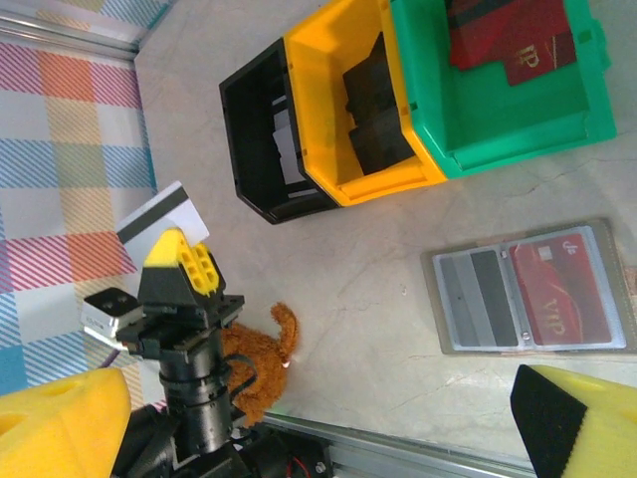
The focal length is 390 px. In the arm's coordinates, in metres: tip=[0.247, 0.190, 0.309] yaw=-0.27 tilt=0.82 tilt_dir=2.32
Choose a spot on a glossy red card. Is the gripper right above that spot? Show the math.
Glossy red card: at (562, 289)
Where the gripper would land: (568, 263)
Error right in the image ≈ -0.004 m
Error up in the image ≈ -0.021 m
Image right, in the arm's axes = (cos(yaw), sin(yaw)) = (cos(-0.27), sin(-0.27)) = (0.964, -0.267)
Image up, in the arm's axes = (-sin(yaw), cos(yaw)) = (0.267, 0.964)
Move = error right * image right + error up * image up = -0.004 * (0.964, -0.267) + (-0.021) * (0.267, 0.964) = (-0.009, -0.019) m
Goal = tip + move = (0.247, 0.190) + (-0.009, -0.019) = (0.238, 0.171) m
Distance to move = sqrt((-0.009)^2 + (-0.019)^2) = 0.021 m
Lined up (within 0.02 m)? 0.021 >= 0.02, so no
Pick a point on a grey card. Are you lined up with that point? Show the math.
Grey card: at (487, 297)
Where the gripper would land: (568, 263)
Error right in the image ≈ -0.062 m
Error up in the image ≈ -0.035 m
Image right, in the arm's axes = (cos(yaw), sin(yaw)) = (cos(-0.27), sin(-0.27)) = (0.964, -0.267)
Image up, in the arm's axes = (-sin(yaw), cos(yaw)) = (0.267, 0.964)
Move = error right * image right + error up * image up = -0.062 * (0.964, -0.267) + (-0.035) * (0.267, 0.964) = (-0.069, -0.017) m
Goal = tip + move = (0.247, 0.190) + (-0.069, -0.017) = (0.178, 0.173) m
Distance to move = sqrt((-0.069)^2 + (-0.017)^2) = 0.071 m
Lined up (within 0.02 m)? 0.071 >= 0.02, so no
